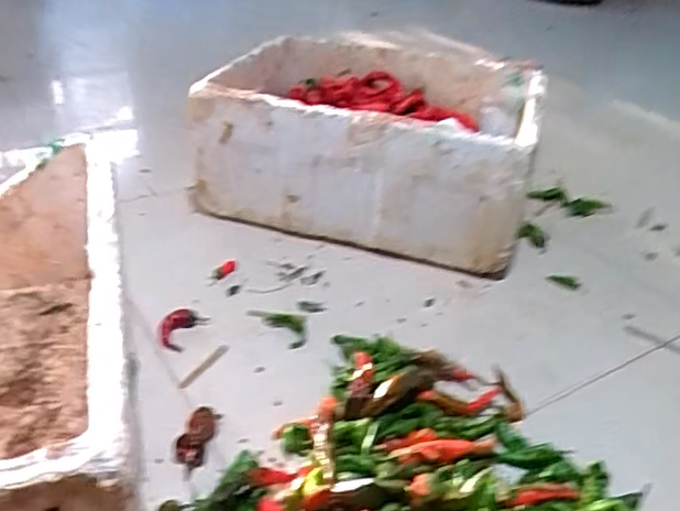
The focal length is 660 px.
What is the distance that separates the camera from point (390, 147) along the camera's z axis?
113.7 centimetres

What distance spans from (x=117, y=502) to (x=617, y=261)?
1.078 metres

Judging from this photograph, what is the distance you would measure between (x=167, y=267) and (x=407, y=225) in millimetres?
432

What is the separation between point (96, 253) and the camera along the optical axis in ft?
2.363

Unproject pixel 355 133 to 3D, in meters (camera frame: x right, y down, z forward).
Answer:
(0.027, -0.209, 1.133)

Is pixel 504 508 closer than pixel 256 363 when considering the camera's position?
Yes

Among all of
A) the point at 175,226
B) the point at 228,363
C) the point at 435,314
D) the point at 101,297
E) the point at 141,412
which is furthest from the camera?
the point at 175,226

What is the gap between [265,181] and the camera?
1.182 metres

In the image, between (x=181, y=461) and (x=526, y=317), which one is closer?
(x=181, y=461)

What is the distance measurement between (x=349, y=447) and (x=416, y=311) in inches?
13.58

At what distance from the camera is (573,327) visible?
3.564 ft

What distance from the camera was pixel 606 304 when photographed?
3.777 ft

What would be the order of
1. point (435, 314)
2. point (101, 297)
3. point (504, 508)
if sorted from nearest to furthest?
point (101, 297), point (504, 508), point (435, 314)

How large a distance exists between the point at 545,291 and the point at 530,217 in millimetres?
314

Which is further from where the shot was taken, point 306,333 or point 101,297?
point 306,333

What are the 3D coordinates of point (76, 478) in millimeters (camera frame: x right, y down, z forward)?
(-192, 162, 480)

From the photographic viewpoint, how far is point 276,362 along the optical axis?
0.950 m

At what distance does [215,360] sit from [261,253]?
272mm

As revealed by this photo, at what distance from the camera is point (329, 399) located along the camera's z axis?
2.811 ft

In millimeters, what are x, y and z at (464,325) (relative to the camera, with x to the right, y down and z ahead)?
(202, 113, 1063)

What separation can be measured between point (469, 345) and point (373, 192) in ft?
1.091

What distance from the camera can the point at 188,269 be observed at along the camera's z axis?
112.3cm

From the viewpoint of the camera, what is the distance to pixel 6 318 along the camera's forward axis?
0.946 m
